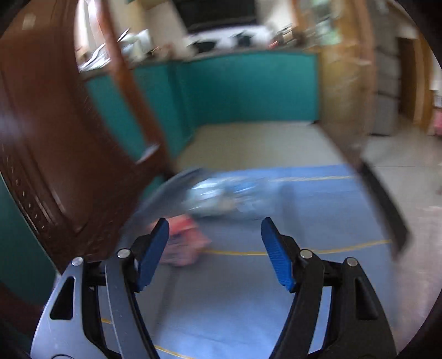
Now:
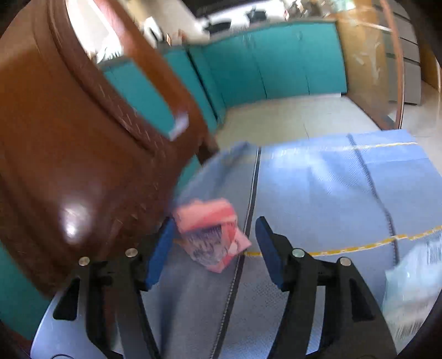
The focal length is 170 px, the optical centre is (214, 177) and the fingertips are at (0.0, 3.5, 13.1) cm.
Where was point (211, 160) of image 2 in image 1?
[167, 182]
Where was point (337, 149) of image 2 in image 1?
[273, 179]
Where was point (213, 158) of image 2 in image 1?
[169, 181]
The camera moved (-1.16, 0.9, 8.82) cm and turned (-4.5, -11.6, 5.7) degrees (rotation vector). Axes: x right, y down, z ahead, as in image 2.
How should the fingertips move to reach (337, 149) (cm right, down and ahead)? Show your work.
In image 1: (273, 179)
Lens distortion: too large to triangulate
Depth ≈ 19.3 cm
Right of the camera ≈ 17.4 cm
Down from the camera ≈ -4.0 cm
From the fingertips = (right, down, depth) − fingertips = (17.4, -4.0, 19.3) − (0.0, 3.5, 13.1) = (17.4, -7.5, 6.2) cm
Is that point where the fingertips would close? no
